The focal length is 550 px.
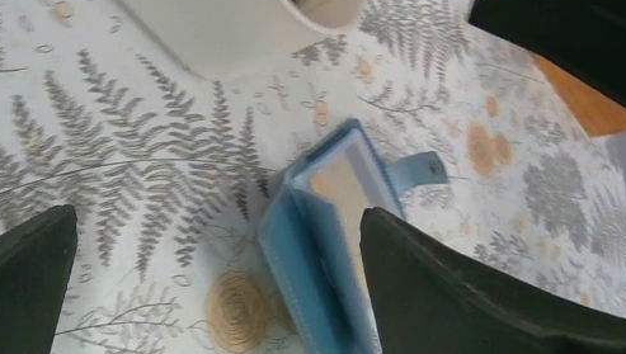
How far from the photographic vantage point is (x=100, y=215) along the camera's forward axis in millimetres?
216

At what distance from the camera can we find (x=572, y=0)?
7.10 inches

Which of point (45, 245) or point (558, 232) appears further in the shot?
point (558, 232)

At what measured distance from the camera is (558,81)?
2.049 ft

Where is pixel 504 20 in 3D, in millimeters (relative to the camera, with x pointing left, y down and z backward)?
(-64, -54, -196)

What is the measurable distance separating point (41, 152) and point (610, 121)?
2.075ft

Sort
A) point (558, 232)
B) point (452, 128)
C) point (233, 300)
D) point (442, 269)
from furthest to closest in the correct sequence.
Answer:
point (558, 232) → point (452, 128) → point (233, 300) → point (442, 269)

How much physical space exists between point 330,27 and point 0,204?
0.495ft

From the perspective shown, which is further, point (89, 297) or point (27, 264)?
point (89, 297)

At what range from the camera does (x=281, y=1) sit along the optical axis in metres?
0.20

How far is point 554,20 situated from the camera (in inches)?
7.39

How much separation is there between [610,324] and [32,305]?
0.10m

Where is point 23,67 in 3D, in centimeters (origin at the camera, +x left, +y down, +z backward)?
(11.5, -4.3, -20.0)

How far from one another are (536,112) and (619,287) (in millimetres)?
224

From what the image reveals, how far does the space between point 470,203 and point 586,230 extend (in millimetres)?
235

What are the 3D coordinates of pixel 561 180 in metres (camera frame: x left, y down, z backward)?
(-0.246, 0.003, -0.593)

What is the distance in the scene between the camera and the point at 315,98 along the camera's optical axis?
1.086ft

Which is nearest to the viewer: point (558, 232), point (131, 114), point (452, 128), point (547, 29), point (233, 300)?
point (547, 29)

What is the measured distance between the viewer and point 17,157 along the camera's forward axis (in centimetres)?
19.4

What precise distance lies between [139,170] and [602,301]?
541 millimetres

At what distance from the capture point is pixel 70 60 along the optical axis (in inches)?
8.52

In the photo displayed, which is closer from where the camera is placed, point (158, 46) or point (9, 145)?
point (9, 145)

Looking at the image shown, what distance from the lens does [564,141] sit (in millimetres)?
624
